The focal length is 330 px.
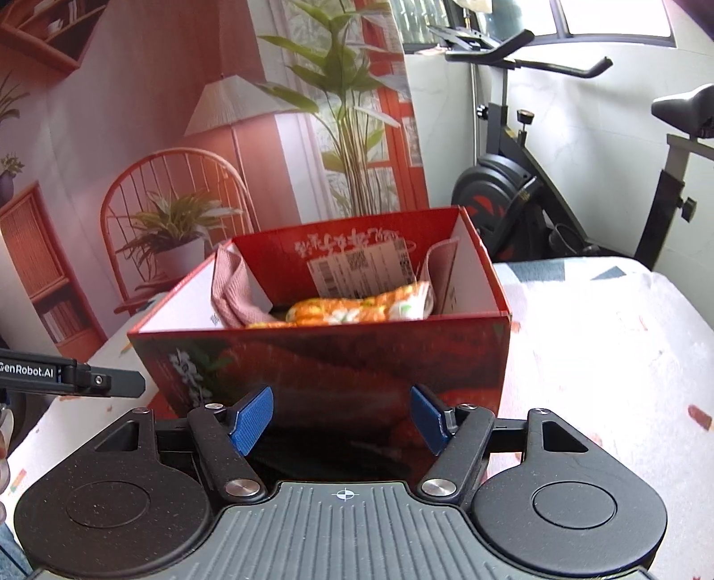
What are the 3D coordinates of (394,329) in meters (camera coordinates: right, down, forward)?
(0.031, 0.011, 0.192)

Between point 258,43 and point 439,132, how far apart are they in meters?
0.830

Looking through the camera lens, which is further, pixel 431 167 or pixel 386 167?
pixel 431 167

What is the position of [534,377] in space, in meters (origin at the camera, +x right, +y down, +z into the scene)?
(0.191, 0.065, 0.284)

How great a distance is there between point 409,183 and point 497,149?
33.4 centimetres

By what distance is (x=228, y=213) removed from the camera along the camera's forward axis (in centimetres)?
79.5

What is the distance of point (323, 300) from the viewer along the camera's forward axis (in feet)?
1.231

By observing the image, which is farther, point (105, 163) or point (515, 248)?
point (515, 248)

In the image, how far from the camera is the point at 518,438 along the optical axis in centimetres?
7.9

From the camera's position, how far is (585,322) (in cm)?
32.6

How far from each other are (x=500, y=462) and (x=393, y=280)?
0.263 m

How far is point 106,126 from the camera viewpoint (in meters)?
0.572

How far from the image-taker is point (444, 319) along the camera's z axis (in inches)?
7.15

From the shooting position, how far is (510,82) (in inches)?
36.58

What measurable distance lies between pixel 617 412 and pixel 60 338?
1225mm

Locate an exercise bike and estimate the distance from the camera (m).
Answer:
(536,188), 0.784 m

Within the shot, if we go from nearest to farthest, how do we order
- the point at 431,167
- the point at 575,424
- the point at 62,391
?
the point at 62,391
the point at 575,424
the point at 431,167

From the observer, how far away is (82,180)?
60.7 cm
